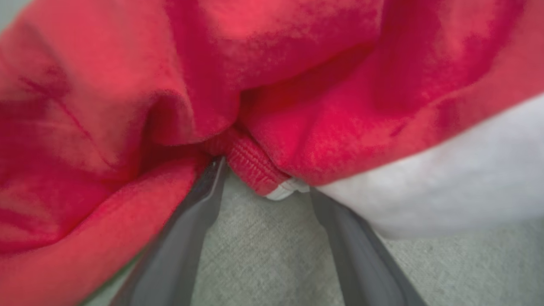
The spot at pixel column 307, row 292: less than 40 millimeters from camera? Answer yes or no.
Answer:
no
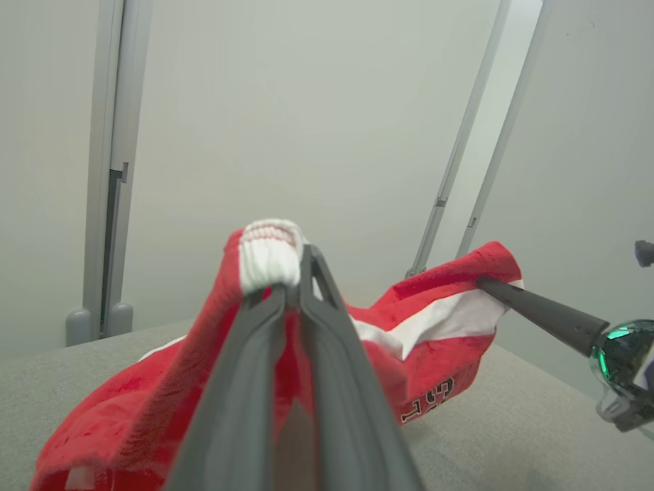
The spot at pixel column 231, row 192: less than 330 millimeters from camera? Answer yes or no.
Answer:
no
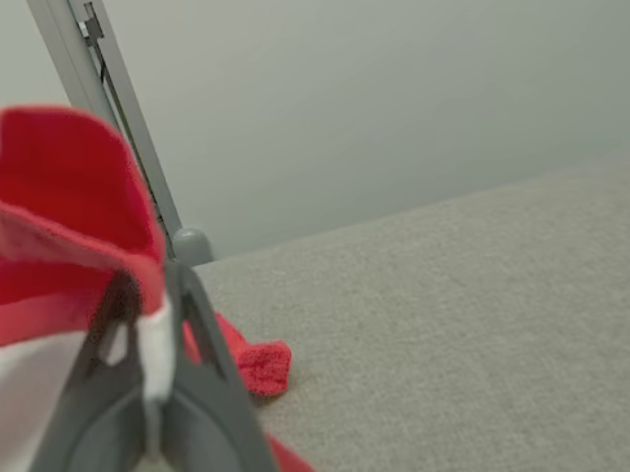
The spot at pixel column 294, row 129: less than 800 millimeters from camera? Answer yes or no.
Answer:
yes
